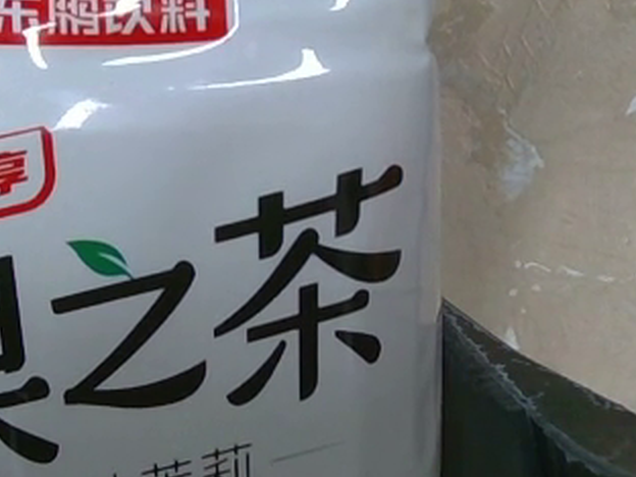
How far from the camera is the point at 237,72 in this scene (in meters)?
0.08

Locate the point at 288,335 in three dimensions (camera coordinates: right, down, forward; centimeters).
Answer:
(-0.4, 1.1, 9.3)

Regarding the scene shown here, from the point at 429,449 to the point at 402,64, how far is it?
52mm

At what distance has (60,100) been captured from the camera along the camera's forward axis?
3.18 inches

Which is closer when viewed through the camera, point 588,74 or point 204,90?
point 204,90

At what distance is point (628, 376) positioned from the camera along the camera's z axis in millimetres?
271

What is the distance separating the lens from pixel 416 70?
0.290 ft

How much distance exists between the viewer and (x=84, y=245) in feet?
0.28

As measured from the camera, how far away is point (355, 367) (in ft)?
0.32

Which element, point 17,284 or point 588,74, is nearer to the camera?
point 17,284

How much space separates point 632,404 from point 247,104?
225mm

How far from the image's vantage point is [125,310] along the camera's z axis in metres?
0.09

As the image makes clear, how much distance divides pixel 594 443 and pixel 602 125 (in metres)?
0.23

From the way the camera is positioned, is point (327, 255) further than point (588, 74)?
No

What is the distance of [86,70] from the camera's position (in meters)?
0.08

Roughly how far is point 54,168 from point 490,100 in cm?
23.7

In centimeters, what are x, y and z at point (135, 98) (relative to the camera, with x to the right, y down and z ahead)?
(-1.9, -1.5, 8.2)

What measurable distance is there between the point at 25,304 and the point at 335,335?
3.6 cm

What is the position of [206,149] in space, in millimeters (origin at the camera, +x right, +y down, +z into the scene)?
(-12, -10, 84)

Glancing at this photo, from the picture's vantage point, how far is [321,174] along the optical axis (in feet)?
0.29
